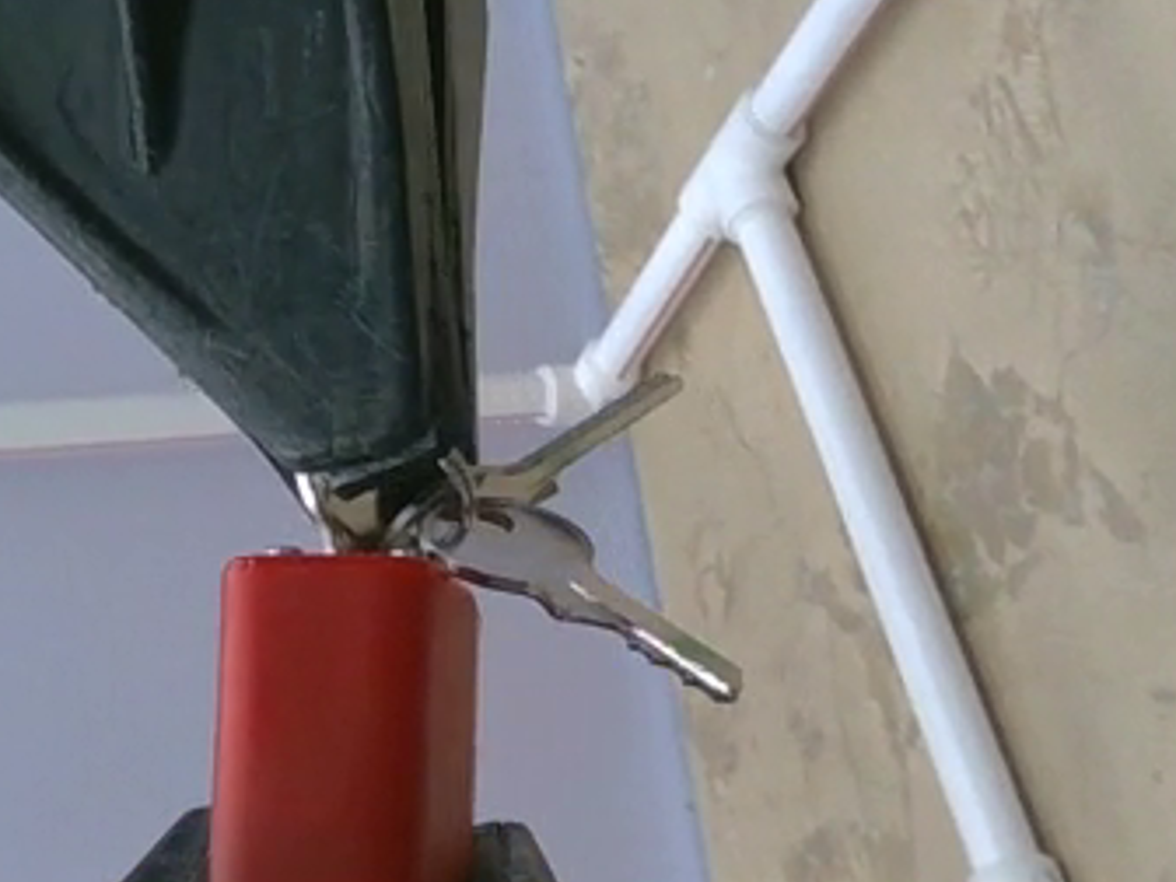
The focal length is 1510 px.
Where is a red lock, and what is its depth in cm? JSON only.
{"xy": [348, 628], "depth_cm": 11.2}
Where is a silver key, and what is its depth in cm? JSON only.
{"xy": [512, 551], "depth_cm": 13.4}
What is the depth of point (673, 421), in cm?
80.3
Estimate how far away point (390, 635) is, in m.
0.11
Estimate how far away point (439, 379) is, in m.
0.12
